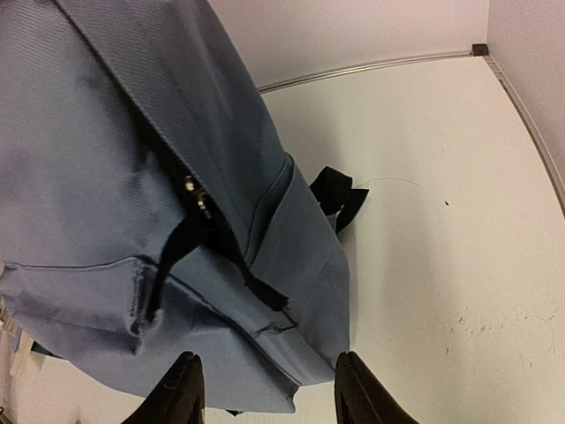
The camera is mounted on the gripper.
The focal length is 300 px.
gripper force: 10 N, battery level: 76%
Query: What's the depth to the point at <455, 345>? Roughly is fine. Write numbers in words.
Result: twenty-four centimetres
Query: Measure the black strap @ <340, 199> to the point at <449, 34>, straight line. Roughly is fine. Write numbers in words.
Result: thirty-eight centimetres
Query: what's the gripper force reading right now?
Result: the gripper force is reading 10 N.
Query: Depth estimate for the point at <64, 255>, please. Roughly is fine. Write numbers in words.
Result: thirteen centimetres
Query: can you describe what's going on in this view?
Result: a grey-blue fabric bag with a zip and black straps is sitting on a white surface. the surface has some small dark marks and a raised edge along the back and right. two dark gripper fingers poke in at the bottom.
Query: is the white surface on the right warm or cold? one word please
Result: unknown
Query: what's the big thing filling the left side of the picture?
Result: a grey-blue fabric bag
